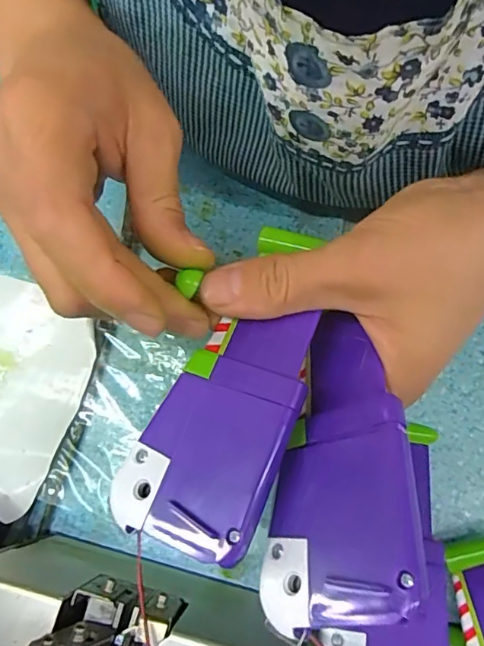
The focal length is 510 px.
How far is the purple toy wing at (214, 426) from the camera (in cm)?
18.2
